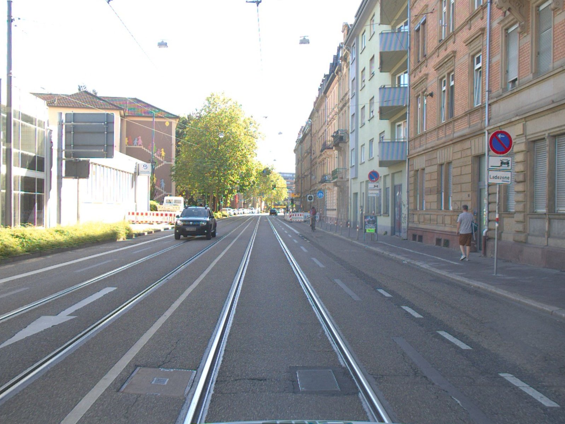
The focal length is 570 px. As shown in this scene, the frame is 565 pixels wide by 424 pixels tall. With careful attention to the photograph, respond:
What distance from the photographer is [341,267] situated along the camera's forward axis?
15.6 meters

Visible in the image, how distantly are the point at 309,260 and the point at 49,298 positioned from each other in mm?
9152

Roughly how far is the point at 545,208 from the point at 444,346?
11.0 metres

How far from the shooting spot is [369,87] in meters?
41.4

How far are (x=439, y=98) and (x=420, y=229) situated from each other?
6.10 meters

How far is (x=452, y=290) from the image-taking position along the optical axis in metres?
11.6

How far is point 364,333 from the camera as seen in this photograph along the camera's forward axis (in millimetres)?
7211

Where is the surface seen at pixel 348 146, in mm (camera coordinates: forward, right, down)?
(51302, 5961, -5625)

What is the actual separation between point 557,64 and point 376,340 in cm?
1137

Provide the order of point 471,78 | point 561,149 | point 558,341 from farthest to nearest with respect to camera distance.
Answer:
point 471,78, point 561,149, point 558,341

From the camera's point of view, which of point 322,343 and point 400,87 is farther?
point 400,87

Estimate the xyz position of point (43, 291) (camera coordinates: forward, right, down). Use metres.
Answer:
(10.06, -4.23, 1.34)

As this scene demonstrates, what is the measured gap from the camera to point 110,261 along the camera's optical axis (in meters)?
15.9

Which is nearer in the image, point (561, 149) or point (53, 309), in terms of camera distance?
point (53, 309)

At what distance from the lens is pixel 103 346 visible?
6186 millimetres

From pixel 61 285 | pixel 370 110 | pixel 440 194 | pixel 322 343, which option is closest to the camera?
pixel 322 343

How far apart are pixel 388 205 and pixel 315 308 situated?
27.4 metres

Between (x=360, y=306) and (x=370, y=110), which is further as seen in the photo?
(x=370, y=110)

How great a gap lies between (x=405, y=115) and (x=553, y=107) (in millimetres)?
16963

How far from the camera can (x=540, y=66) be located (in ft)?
53.2

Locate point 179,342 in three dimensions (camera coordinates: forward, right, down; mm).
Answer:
(6541, -1177, 1425)

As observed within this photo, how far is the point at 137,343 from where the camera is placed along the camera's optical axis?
635cm

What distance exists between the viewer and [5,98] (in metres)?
27.0
